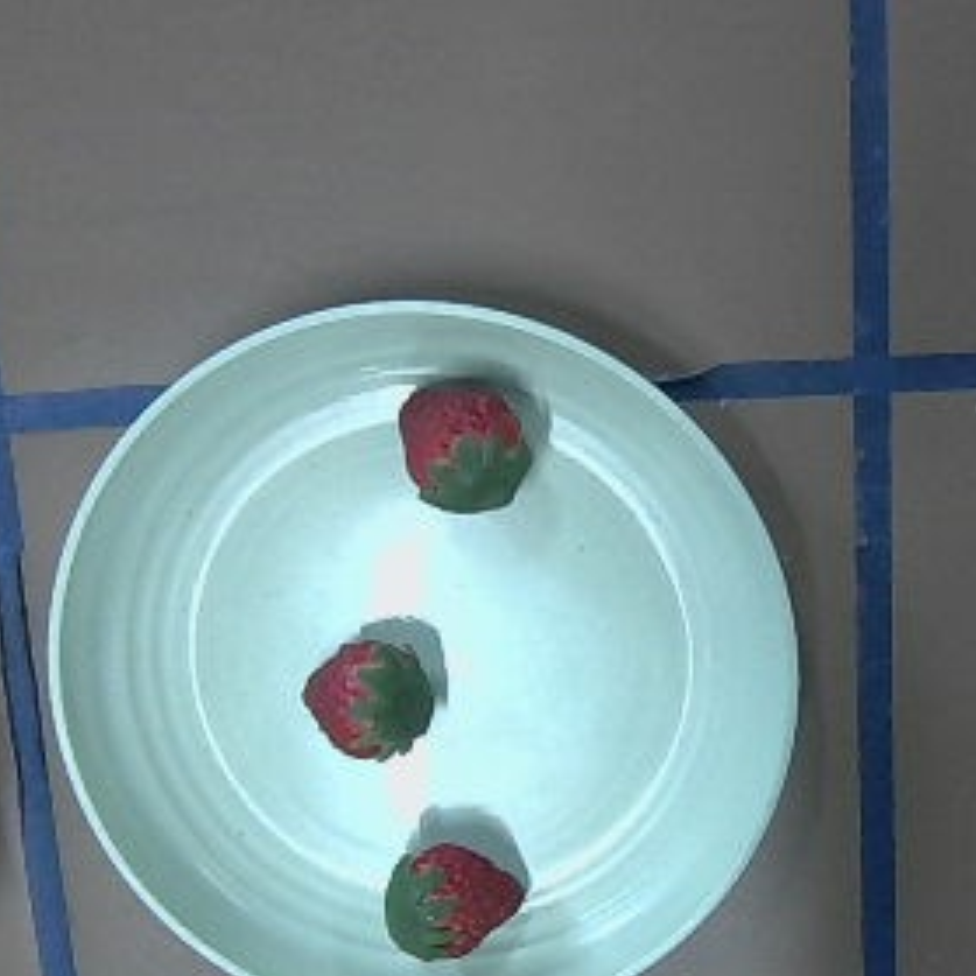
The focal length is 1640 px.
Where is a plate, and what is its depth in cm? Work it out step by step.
Location: (683, 624)
Opposite edges: (47, 668), (799, 668)
Apparent size = 799 − 47 = 752 px
True size ≈ 19.7 cm
Distance = focal length × true size ÷ apparent size = 1640 × 19.7 ÷ 752 = 43.0 cm
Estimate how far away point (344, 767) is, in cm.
45.5
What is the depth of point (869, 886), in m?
0.472
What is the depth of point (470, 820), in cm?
45.9
